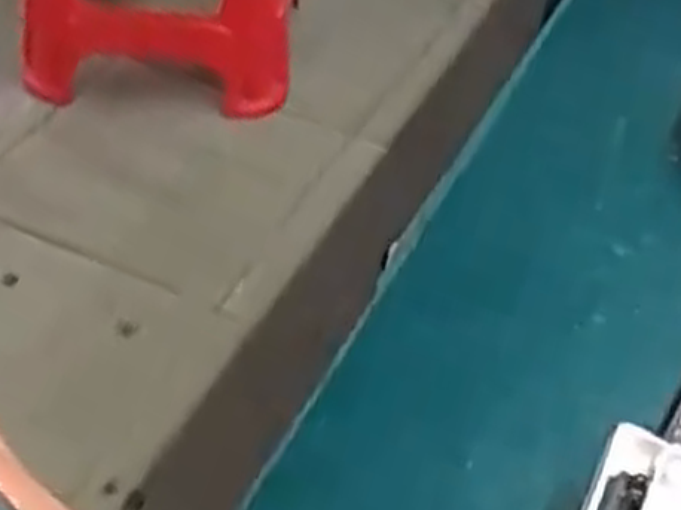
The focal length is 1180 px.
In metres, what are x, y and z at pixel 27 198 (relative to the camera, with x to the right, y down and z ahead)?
(-0.424, -0.078, 1.628)

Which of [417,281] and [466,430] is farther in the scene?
[417,281]

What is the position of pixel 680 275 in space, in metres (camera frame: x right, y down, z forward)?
(0.160, 0.010, 0.550)

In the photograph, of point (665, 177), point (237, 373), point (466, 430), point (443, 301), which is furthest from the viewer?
point (237, 373)

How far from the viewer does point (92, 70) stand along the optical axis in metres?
1.74

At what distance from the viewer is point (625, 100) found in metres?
0.64

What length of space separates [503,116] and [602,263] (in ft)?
0.36

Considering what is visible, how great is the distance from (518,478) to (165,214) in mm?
1252

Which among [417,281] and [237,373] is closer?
[417,281]

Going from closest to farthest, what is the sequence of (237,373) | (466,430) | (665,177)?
(466,430), (665,177), (237,373)

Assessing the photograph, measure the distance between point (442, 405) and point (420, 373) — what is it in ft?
0.06

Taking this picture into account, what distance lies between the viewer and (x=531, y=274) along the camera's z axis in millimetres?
546

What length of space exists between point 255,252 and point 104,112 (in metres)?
0.30

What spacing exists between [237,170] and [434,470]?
4.123 feet

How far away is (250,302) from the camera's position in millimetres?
1602

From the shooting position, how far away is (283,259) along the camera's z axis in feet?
5.35

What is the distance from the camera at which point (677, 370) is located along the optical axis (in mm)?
505

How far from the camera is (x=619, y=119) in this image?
624 millimetres

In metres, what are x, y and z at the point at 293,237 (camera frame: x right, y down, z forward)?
(-0.064, -0.025, 1.636)

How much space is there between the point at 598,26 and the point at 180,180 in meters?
1.02

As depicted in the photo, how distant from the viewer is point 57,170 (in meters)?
1.67

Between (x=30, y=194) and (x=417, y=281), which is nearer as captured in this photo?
(x=417, y=281)

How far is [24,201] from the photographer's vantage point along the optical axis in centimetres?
162.3
